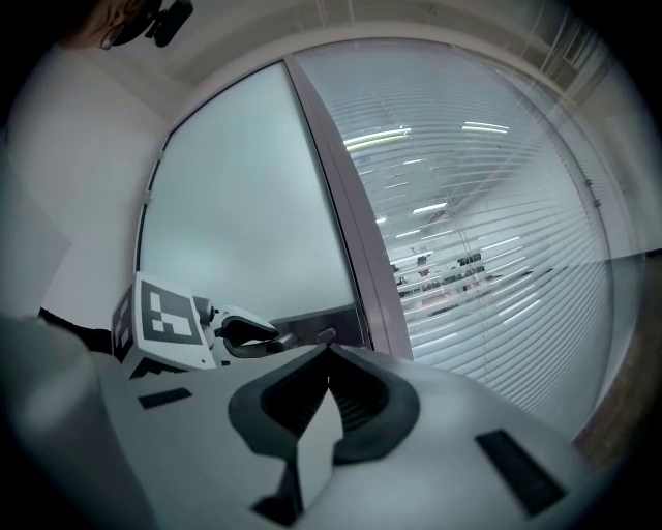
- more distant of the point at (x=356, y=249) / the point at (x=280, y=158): The point at (x=280, y=158)
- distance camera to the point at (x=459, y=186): 23.6 cm
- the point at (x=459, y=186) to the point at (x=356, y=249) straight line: 25.0 cm
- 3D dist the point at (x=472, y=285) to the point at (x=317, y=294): 27.6 cm
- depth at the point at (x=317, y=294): 27.2 cm
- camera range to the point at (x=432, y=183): 24.6 cm
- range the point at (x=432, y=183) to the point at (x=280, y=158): 34.2 cm
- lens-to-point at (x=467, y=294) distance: 21.5 cm
